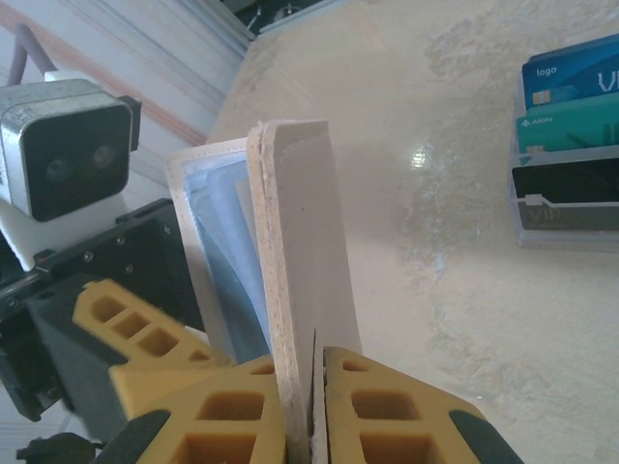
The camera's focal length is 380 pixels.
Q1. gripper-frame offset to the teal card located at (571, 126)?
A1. 17.5 cm right; 2.0 cm up; 19.3 cm forward.

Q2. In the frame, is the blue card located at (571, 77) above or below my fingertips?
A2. Above.

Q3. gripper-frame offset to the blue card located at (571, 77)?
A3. 17.7 cm right; 4.9 cm up; 21.0 cm forward.

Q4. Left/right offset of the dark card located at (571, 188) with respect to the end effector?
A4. 17.3 cm right.

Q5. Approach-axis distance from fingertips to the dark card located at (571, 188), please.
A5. 17.1 cm.

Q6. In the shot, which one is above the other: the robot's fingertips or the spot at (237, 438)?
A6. The robot's fingertips.

